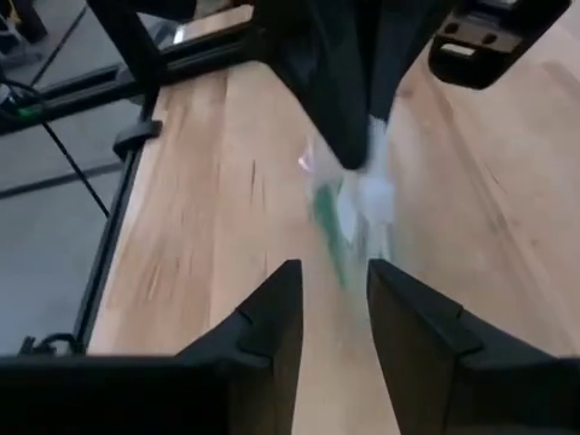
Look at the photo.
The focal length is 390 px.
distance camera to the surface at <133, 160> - 431 millimetres
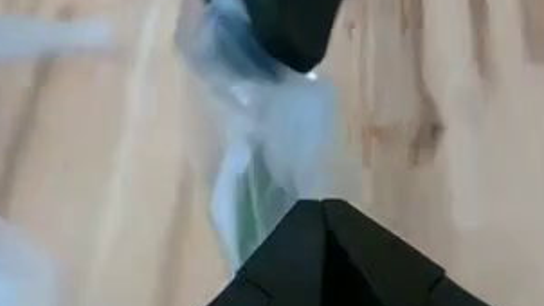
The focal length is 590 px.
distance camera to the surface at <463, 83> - 308 millimetres
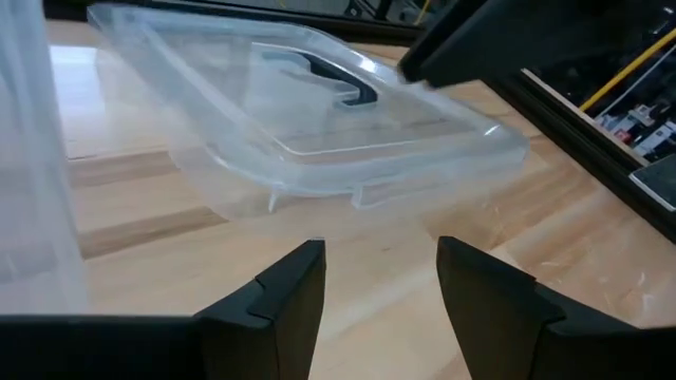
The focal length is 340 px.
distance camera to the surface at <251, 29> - 309 millimetres
